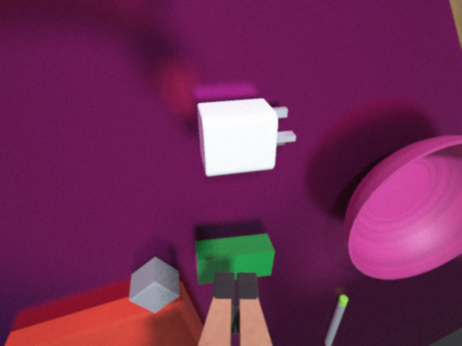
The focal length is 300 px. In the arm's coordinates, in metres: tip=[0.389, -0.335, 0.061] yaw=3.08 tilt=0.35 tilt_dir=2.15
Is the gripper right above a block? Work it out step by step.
Block: pixel (233, 256)
Where the gripper would land: (209, 180)
Error right in the image ≈ 0.015 m
Error up in the image ≈ -0.067 m
Image right, in the arm's axes = (cos(yaw), sin(yaw)) = (cos(3.08), sin(3.08)) = (-0.998, 0.062)
Image up, in the arm's axes = (-sin(yaw), cos(yaw)) = (-0.062, -0.998)
Move = error right · image right + error up · image up = 0.015 · (-0.998, 0.062) + (-0.067) · (-0.062, -0.998) = (-0.011, 0.068) m
Target = tip + move = (0.389, -0.335) + (-0.011, 0.068) = (0.378, -0.267) m
Length of the move = √((-0.011)² + 0.068²) = 0.069 m
Lined up (within 0.02 m)? 0.069 ≥ 0.02, so no
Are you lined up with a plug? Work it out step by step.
Plug: pixel (240, 135)
Where the gripper would land: (209, 180)
Error right in the image ≈ 0.017 m
Error up in the image ≈ 0.055 m
Image right, in the arm's axes = (cos(yaw), sin(yaw)) = (cos(3.08), sin(3.08)) = (-0.998, 0.062)
Image up, in the arm's axes = (-sin(yaw), cos(yaw)) = (-0.062, -0.998)
Move = error right · image right + error up · image up = 0.017 · (-0.998, 0.062) + 0.055 · (-0.062, -0.998) = (-0.020, -0.054) m
Target = tip + move = (0.389, -0.335) + (-0.020, -0.054) = (0.369, -0.389) m
Length of the move = √((-0.020)² + (-0.054)²) = 0.058 m
Lined up (within 0.02 m)? 0.058 ≥ 0.02, so no
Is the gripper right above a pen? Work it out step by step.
Pen: pixel (336, 319)
Where the gripper would land: (209, 180)
Error right in the image ≈ 0.151 m
Error up in the image ≈ -0.228 m
Image right, in the arm's axes = (cos(yaw), sin(yaw)) = (cos(3.08), sin(3.08)) = (-0.998, 0.062)
Image up, in the arm's axes = (-sin(yaw), cos(yaw)) = (-0.062, -0.998)
Move = error right · image right + error up · image up = 0.151 · (-0.998, 0.062) + (-0.228) · (-0.062, -0.998) = (-0.137, 0.237) m
Target = tip + move = (0.389, -0.335) + (-0.137, 0.237) = (0.252, -0.098) m
Length of the move = √((-0.137)² + 0.237²) = 0.274 m
Lined up (within 0.02 m)? 0.274 ≥ 0.02, so no
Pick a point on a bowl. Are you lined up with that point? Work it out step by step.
Bowl: pixel (408, 211)
Where the gripper would land: (209, 180)
Error right in the image ≈ 0.200 m
Error up in the image ≈ -0.062 m
Image right, in the arm's axes = (cos(yaw), sin(yaw)) = (cos(3.08), sin(3.08)) = (-0.998, 0.062)
Image up, in the arm's axes = (-sin(yaw), cos(yaw)) = (-0.062, -0.998)
Move = error right · image right + error up · image up = 0.200 · (-0.998, 0.062) + (-0.062) · (-0.062, -0.998) = (-0.196, 0.074) m
Target = tip + move = (0.389, -0.335) + (-0.196, 0.074) = (0.193, -0.261) m
Length of the move = √((-0.196)² + 0.074²) = 0.210 m
Lined up (within 0.02 m)? 0.210 ≥ 0.02, so no
